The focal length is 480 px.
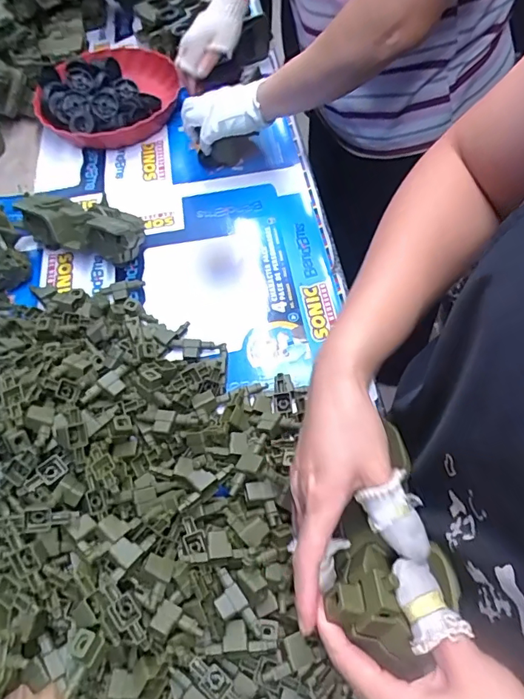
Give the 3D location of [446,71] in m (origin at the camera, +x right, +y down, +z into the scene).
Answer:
(0.236, -0.355, 0.618)

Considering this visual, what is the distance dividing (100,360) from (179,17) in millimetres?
672

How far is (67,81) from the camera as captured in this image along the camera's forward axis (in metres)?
0.813

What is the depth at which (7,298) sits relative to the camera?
0.655 meters

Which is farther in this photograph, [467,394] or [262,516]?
[262,516]

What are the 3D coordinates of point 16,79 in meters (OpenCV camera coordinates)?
(-0.409, -0.450, 0.803)

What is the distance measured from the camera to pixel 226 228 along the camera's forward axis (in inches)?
27.95

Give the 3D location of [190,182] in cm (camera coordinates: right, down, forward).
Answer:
(-11.0, -25.9, 74.8)

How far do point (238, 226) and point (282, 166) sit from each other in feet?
0.422

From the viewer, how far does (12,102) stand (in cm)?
82.0

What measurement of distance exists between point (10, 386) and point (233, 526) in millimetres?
263

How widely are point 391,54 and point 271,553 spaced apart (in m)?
0.521

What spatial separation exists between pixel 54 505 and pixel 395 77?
0.645 m

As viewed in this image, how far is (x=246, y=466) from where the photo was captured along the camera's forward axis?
0.472 m

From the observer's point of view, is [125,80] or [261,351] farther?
[125,80]

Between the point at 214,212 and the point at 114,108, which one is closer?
the point at 214,212

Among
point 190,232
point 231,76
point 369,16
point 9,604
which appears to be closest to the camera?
point 9,604

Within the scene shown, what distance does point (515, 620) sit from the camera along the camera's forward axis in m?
0.241

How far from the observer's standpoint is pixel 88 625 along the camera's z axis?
39.0cm

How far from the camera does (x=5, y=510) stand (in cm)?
45.3

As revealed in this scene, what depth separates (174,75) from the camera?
867 mm

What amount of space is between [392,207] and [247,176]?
44.5 cm

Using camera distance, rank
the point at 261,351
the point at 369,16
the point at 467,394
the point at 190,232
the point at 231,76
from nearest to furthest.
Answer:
the point at 467,394
the point at 369,16
the point at 261,351
the point at 190,232
the point at 231,76
